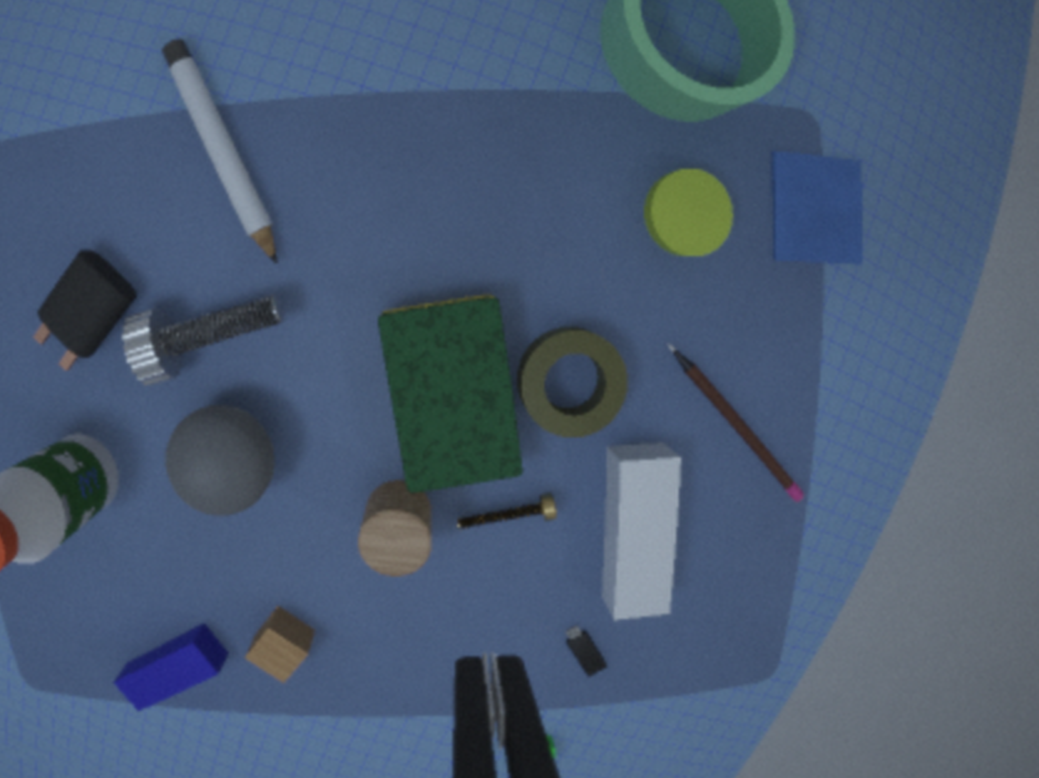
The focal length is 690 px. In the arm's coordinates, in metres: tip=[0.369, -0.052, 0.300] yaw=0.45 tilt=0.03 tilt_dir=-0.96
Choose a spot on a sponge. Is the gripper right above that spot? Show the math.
Sponge: pixel (451, 393)
Where the gripper would land: (453, 421)
Error right in the image ≈ -0.001 m
Error up in the image ≈ 0.014 m
Image right, in the arm's axes = (cos(yaw), sin(yaw)) = (cos(0.45), sin(0.45)) = (0.900, 0.435)
Image up, in the arm's axes = (-sin(yaw), cos(yaw)) = (-0.435, 0.900)
Move = error right × image right + error up × image up = -0.001 × (0.900, 0.435) + 0.014 × (-0.435, 0.900) = (-0.007, 0.012) m
Target = tip + move = (0.369, -0.052) + (-0.007, 0.012) = (0.362, -0.040) m
Distance to move = √((-0.007)² + 0.012²) = 0.014 m
Lined up (within 0.02 m)? 0.014 < 0.02, so yes
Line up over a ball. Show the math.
Ball: pixel (219, 461)
Where the gripper would land: (453, 421)
Error right in the image ≈ -0.110 m
Error up in the image ≈ -0.012 m
Image right, in the arm's axes = (cos(yaw), sin(yaw)) = (cos(0.45), sin(0.45)) = (0.900, 0.435)
Image up, in the arm's axes = (-sin(yaw), cos(yaw)) = (-0.435, 0.900)
Move = error right × image right + error up × image up = -0.110 × (0.900, 0.435) + (-0.012) × (-0.435, 0.900) = (-0.094, -0.059) m
Target = tip + move = (0.369, -0.052) + (-0.094, -0.059) = (0.275, -0.111) m
Distance to move = √((-0.094)² + (-0.059)²) = 0.111 m
Lined up already (within 0.02 m)? 0.111 ≥ 0.02, so no
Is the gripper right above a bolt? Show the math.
Bolt: pixel (510, 513)
Where the gripper would land: (453, 421)
Error right in the image ≈ 0.031 m
Error up in the image ≈ -0.056 m
Image right, in the arm's axes = (cos(yaw), sin(yaw)) = (cos(0.45), sin(0.45)) = (0.900, 0.435)
Image up, in the arm's axes = (-sin(yaw), cos(yaw)) = (-0.435, 0.900)
Move = error right × image right + error up × image up = 0.031 × (0.900, 0.435) + (-0.056) × (-0.435, 0.900) = (0.052, -0.037) m
Target = tip + move = (0.369, -0.052) + (0.052, -0.037) = (0.421, -0.089) m
Distance to move = √(0.052² + (-0.037)²) = 0.064 m
Lined up (within 0.02 m)? 0.064 ≥ 0.02, so no
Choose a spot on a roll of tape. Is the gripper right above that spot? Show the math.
Roll of tape: pixel (587, 408)
Where the gripper would land: (453, 421)
Error right in the image ≈ 0.070 m
Error up in the image ≈ 0.002 m
Image right, in the arm's axes = (cos(yaw), sin(yaw)) = (cos(0.45), sin(0.45)) = (0.900, 0.435)
Image up, in the arm's axes = (-sin(yaw), cos(yaw)) = (-0.435, 0.900)
Move = error right × image right + error up × image up = 0.070 × (0.900, 0.435) + 0.002 × (-0.435, 0.900) = (0.062, 0.032) m
Target = tip + move = (0.369, -0.052) + (0.062, 0.032) = (0.431, -0.020) m
Distance to move = √(0.062² + 0.032²) = 0.070 m
Lined up (within 0.02 m)? 0.070 ≥ 0.02, so no
